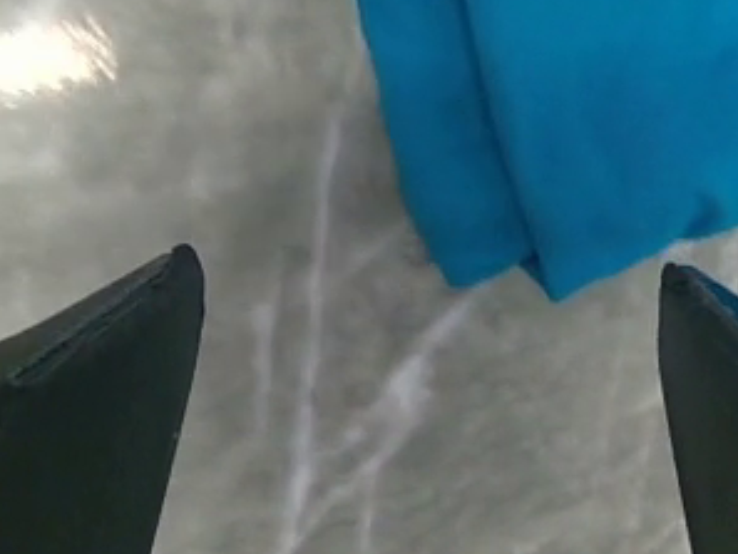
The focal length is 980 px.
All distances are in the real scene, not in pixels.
From the spot at pixel (65,48) to the spot at pixel (147,281) it is 12.6 cm.
distance from the spot at pixel (639,73) to the spot at pixel (147,351) is roughly 16.2 cm
From the spot at pixel (533,36) to the spot at pixel (413,13) it is 3.3 cm.
The photo places the spot at pixel (147,351) at a depth of 13.1 cm.
